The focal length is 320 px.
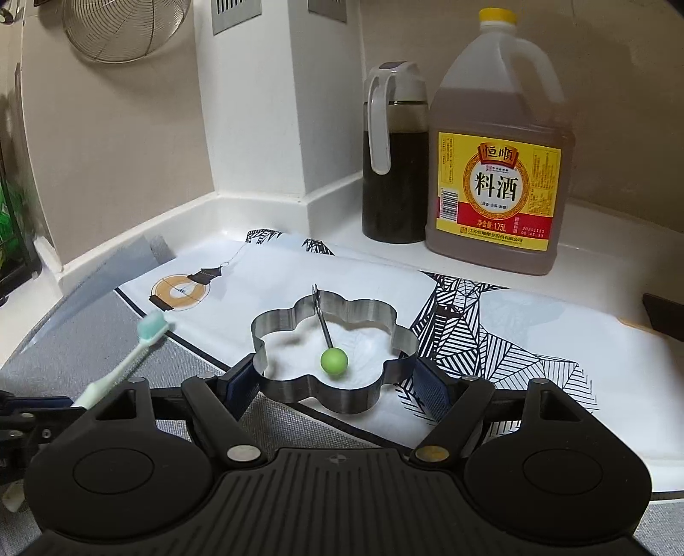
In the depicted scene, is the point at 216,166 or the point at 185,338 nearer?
the point at 185,338

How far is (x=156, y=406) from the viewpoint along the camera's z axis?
0.08 metres

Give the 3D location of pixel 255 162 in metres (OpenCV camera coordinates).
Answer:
(-0.095, -0.137, 0.331)

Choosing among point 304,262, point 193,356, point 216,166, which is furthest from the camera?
point 216,166

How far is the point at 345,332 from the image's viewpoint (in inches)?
7.05

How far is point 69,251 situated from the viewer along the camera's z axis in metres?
0.23

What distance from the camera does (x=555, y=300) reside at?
0.615 ft

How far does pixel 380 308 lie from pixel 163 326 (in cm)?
17.1

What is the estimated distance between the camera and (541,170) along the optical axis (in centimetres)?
21.7

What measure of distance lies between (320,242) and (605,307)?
0.28 m

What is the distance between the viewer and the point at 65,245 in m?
0.23

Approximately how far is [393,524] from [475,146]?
0.27m

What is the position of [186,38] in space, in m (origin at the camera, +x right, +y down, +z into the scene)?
(-0.183, -0.293, 0.262)

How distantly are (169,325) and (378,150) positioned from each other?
9.32 inches

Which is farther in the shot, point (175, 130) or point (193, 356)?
point (175, 130)

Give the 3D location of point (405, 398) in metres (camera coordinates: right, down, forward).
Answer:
(0.033, 0.058, 0.155)

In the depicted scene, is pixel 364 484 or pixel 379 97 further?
pixel 379 97

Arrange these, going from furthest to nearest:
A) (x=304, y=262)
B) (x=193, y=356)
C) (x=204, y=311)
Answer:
(x=304, y=262)
(x=204, y=311)
(x=193, y=356)

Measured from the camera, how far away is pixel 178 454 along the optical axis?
0.05 m

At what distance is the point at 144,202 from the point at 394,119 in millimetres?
279

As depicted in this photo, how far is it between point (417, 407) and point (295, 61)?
308 mm

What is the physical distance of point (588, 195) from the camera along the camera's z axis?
281 mm

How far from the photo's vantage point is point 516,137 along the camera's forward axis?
215 mm
